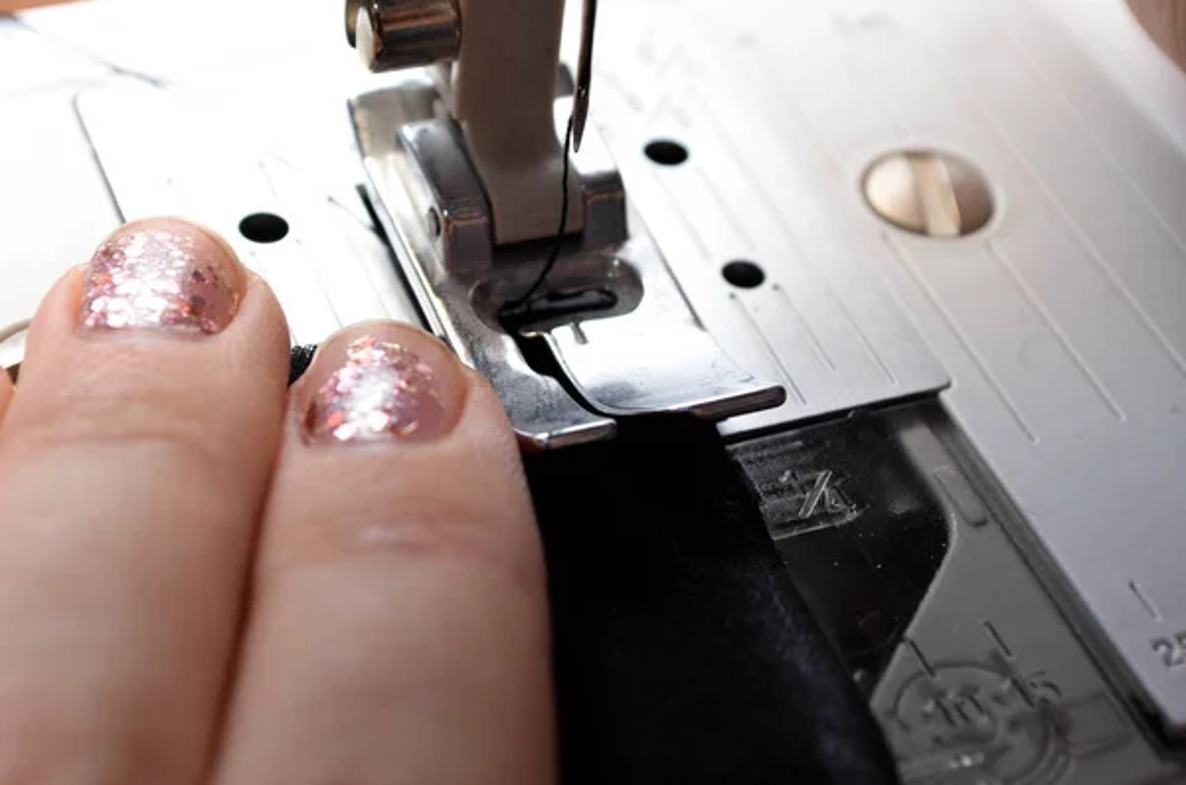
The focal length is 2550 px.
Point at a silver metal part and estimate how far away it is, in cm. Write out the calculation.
Pixel: (499, 277)
Edge pixels: (352, 111), (728, 416)
Apparent span = sqrt((728 - 352)**2 + (416 - 111)**2) = 484 px
Actual span ~ 3.2 cm
Distance = focal length * actual span / apparent span = 2550 * 3.2 / 484 = 16.9 cm
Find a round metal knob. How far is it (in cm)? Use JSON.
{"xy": [930, 194], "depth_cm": 18.4}
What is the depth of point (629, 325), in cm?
16.4
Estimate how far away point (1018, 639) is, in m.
0.16
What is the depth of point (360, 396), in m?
0.15
